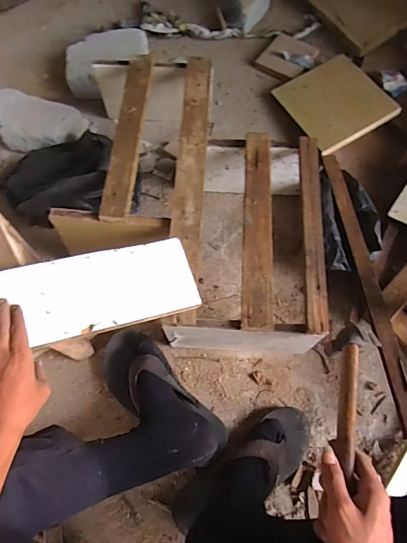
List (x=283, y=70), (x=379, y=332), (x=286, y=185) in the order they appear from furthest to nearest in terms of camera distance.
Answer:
(x=283, y=70) > (x=286, y=185) > (x=379, y=332)

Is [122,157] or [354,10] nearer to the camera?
[122,157]

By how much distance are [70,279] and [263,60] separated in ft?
2.516

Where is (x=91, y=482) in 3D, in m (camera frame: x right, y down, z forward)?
(-0.143, 0.268, 0.509)

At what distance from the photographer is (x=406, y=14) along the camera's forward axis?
1.035 m

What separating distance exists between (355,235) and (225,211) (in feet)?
0.885

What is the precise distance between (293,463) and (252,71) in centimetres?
88.5

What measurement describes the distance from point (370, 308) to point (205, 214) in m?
0.379

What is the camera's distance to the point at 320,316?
1.960 ft

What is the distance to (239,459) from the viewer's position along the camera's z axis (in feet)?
2.078

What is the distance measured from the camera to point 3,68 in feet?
3.364

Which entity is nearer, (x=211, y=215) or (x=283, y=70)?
(x=211, y=215)

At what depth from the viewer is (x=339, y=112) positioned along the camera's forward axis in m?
0.870

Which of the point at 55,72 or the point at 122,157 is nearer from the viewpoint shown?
the point at 122,157

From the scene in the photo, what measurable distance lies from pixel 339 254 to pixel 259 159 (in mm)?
223

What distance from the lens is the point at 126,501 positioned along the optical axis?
0.688m

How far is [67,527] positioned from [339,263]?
25.65 inches

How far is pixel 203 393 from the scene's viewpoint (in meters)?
0.717

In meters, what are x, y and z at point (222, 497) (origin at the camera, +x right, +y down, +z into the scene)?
(0.029, 0.343, 0.607)

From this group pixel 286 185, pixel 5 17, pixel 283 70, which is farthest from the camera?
pixel 5 17

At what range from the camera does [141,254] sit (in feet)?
1.995

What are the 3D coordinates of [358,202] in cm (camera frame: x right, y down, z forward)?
(30.5, -13.6, 78.9)

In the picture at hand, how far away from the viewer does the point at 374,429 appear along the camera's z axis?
2.286 ft
